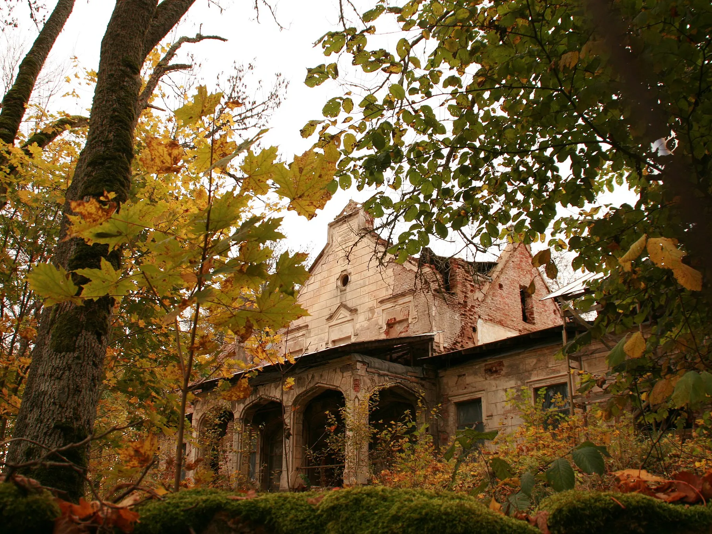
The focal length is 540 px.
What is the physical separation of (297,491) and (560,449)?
24.2 ft

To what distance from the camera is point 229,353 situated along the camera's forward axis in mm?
2459

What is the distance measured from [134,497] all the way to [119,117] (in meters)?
2.48

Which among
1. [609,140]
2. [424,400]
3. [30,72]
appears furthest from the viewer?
[424,400]

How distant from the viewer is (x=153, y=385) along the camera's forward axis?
7.39m

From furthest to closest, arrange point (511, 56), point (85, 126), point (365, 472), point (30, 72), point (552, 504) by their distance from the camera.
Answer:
point (365, 472) → point (85, 126) → point (30, 72) → point (511, 56) → point (552, 504)

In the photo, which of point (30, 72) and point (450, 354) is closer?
point (30, 72)

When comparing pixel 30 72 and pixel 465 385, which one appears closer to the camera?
pixel 30 72

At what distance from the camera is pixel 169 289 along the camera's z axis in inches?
65.8

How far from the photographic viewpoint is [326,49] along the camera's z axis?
4253mm

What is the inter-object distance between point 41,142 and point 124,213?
892 cm

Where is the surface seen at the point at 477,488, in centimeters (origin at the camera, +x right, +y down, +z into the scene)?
(50, 91, 222)

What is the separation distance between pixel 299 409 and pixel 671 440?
11306mm

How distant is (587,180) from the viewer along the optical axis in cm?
438

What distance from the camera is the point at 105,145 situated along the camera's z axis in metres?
3.09

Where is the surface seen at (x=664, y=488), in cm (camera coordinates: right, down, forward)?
(108, 77, 189)

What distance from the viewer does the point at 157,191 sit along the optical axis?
8858mm

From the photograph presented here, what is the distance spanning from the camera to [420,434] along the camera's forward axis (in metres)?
11.3

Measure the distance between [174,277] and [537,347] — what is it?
1250cm

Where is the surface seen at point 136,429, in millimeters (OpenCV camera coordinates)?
(-3235, 2401, 7943)

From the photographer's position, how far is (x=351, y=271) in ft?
62.5

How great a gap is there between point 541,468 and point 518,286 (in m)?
18.2

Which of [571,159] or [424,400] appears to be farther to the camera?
[424,400]
